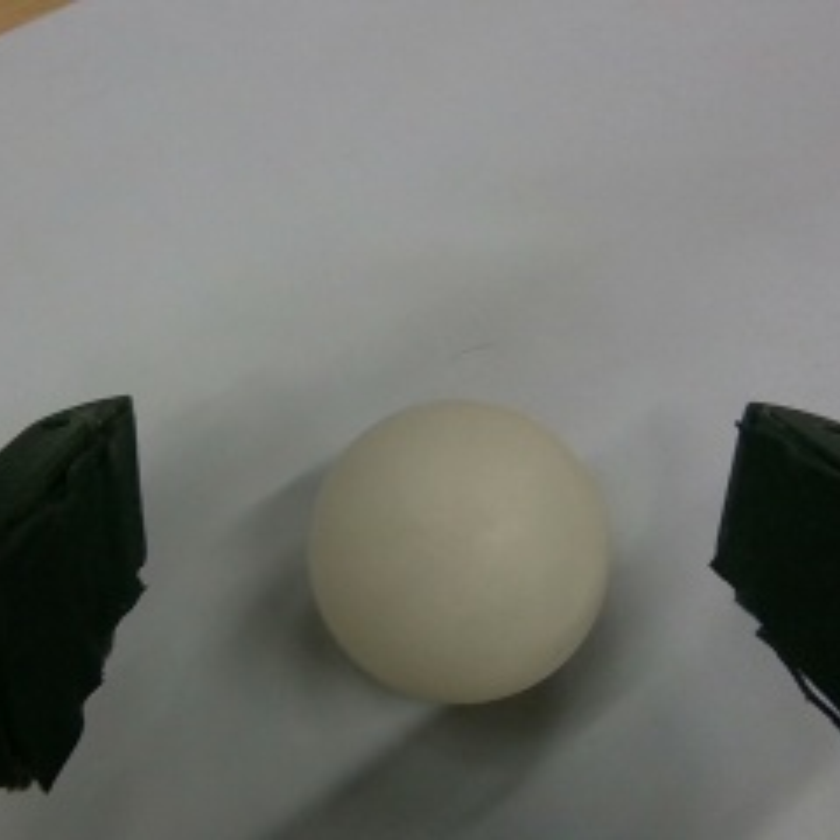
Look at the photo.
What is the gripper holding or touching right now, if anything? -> The gripper isn't holding or touching anything; its fingers are open.
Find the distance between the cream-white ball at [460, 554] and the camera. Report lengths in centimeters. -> About 8.6 cm.
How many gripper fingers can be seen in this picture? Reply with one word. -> Two
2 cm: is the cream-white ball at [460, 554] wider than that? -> Yes.
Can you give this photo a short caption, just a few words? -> Pale ball between dark gripper fingers
